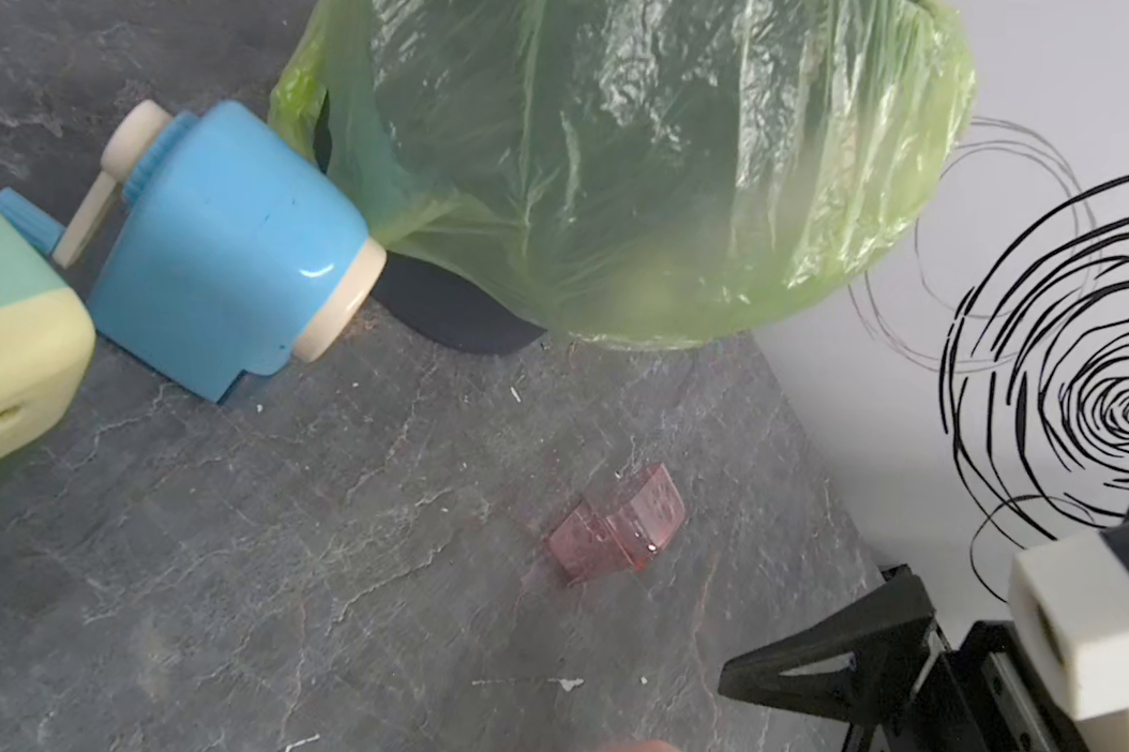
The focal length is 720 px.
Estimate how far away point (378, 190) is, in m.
0.241
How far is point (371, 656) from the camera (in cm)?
28.4
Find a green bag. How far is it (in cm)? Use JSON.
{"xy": [632, 57], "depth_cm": 20.0}
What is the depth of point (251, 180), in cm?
22.1
